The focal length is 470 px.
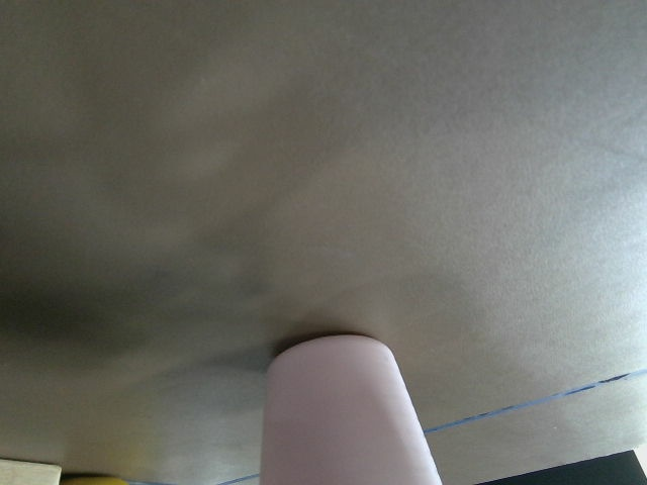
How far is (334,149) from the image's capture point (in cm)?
11.2

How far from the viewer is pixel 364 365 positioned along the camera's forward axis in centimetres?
18.5

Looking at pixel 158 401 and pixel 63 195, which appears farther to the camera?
pixel 158 401

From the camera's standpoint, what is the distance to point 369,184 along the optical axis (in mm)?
124

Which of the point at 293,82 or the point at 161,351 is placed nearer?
the point at 293,82

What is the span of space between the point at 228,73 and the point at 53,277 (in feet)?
0.29

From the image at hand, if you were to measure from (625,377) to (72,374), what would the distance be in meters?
0.33

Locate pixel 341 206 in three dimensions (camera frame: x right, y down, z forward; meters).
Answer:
(0.005, -0.010, 0.130)

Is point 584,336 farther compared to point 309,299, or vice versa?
point 584,336

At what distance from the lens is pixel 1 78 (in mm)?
86

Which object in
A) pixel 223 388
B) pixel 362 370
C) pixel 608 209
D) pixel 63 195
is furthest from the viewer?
pixel 223 388

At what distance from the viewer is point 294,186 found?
0.12m

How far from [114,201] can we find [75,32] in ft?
0.15

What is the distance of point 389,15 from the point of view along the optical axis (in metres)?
0.09

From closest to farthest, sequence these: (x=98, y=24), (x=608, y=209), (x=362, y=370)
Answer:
1. (x=98, y=24)
2. (x=608, y=209)
3. (x=362, y=370)

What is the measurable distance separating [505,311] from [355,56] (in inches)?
5.77

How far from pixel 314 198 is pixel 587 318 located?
0.17 meters

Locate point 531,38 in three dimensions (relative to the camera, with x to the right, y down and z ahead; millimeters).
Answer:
(42, -41, 95)

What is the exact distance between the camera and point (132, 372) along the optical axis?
20.1 cm

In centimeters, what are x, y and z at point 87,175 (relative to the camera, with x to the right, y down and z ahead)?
(-5.5, -1.5, 10.8)

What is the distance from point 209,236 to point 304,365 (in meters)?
0.08

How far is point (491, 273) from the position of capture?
6.77 inches

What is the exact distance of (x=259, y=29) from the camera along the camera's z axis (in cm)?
8.6
